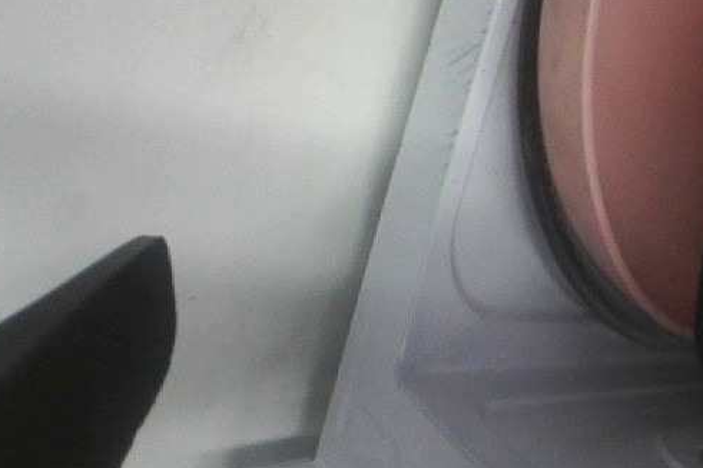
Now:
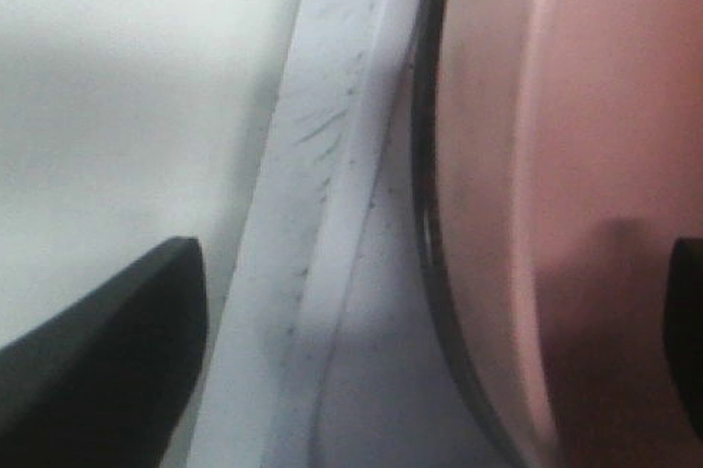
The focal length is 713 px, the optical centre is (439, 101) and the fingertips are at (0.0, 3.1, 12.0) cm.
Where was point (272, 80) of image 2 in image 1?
[426, 29]
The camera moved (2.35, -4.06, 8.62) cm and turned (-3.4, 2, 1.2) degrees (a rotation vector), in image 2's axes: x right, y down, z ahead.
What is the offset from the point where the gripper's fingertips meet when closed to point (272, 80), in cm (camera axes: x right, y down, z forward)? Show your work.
Match in image 1: (426, 29)
Lens distortion: small
Without the rotation = (426, 29) rotated by (3.4, -2, -1.2) degrees = (399, -14)
Disparity in x = 399 - 272 = 127 px
Pixels from centre = 399 - 439 = -40 px
Depth = (focal length × move right - pixels from centre × move ahead) / disparity = (713 × 2.35 - (-40) × 8.62) / 127 = (1675.55 - (-344.8)) / 127 = 2020.35 / 127 = 15.9 cm
Right of the camera = (x - centre x) × depth / focal length = (272 - 439) × 15.9 / 713 = -3.7 cm
Down from the camera = (y - centre y) × depth / focal length = (80 - 101) × 15.9 / 713 = -0.5 cm
Offset = (right, down, depth) - fingertips = (-3.7, -0.5, 15.9) - (0.0, 3.1, 12.0) = (-3.7, -3.6, 3.9) cm
Between the fingers? no
